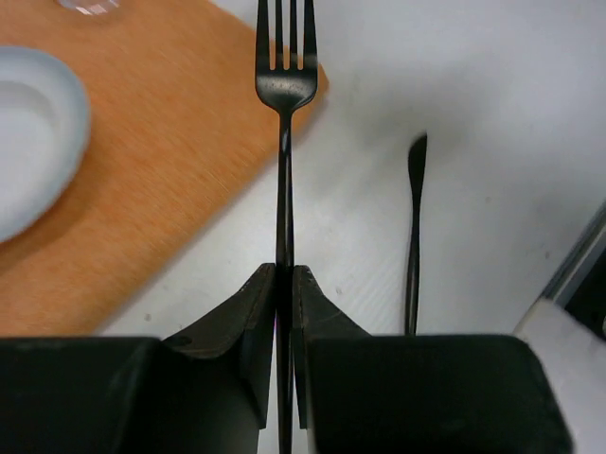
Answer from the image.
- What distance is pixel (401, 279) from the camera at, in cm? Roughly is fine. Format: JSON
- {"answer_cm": 30}
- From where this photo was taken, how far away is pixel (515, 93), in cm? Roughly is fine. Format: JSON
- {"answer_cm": 37}
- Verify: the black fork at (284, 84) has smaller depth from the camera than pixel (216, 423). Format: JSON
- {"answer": false}
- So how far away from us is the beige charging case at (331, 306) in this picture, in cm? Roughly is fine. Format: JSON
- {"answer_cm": null}
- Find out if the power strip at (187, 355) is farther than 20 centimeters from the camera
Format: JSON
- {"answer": null}
